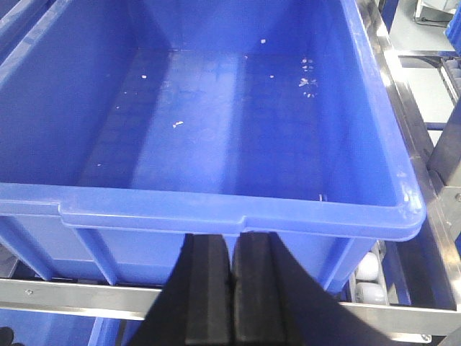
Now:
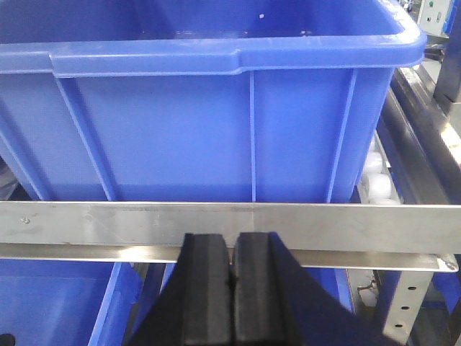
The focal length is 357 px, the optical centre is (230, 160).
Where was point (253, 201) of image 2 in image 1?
hidden
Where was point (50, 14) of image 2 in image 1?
[47, 79]
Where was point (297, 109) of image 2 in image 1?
[297, 240]
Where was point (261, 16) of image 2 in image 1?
[263, 41]
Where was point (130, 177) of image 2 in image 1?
[131, 269]
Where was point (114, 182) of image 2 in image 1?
[116, 270]
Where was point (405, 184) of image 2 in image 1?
[391, 256]
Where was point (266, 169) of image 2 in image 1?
hidden
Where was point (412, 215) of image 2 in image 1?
[395, 314]
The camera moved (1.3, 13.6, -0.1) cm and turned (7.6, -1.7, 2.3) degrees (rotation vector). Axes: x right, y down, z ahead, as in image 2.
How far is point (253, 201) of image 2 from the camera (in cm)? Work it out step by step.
Same point in image 1: hidden, so can't triangulate
Depth by eye ~ 33.4 cm
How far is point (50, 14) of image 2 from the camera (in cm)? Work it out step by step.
Same point in image 1: (47, 79)
Lens distortion: small
Corrected for the turn = (47, 79) rotated by (-7.6, 1.7, -2.3) degrees = (61, 135)
Disparity in y = 135 - 14 = 121 px
Pixels from centre = 135 - 160 = -25 px
Depth = (focal length * move down - pixels from centre * move ahead) / disparity = (357 * 13.6 - (-25) * (-0.1)) / 121 = (4855.2 - 2.5) / 121 = 4852.7 / 121 = 40.1 cm
